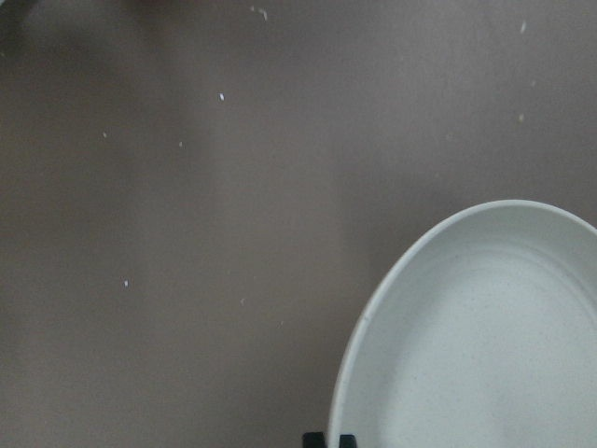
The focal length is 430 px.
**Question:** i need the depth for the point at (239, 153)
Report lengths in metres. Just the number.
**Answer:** 0.237

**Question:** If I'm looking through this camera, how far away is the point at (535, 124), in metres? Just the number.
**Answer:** 0.267

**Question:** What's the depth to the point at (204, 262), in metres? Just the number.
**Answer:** 0.228

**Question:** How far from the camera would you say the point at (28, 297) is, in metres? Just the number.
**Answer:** 0.213

